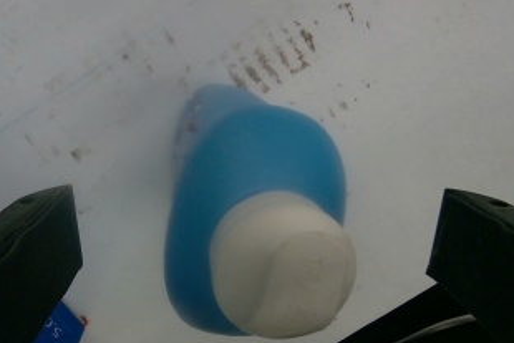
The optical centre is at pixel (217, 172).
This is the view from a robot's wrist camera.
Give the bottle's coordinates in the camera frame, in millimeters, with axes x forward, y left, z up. [71, -8, -17]
